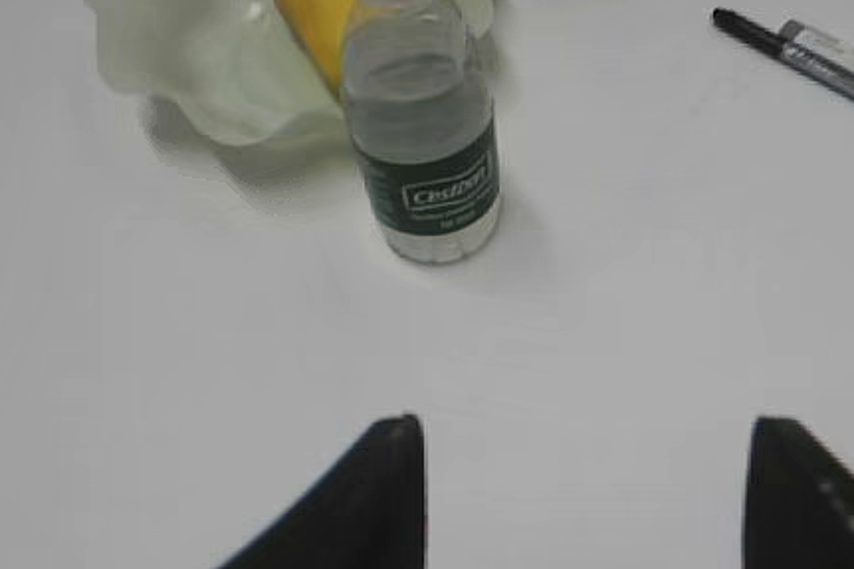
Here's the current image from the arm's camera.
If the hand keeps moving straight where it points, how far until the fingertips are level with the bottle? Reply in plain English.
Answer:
Roughly 28.1 cm ahead of the tips.
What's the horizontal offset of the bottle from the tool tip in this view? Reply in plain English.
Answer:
It's 6.2 cm left.
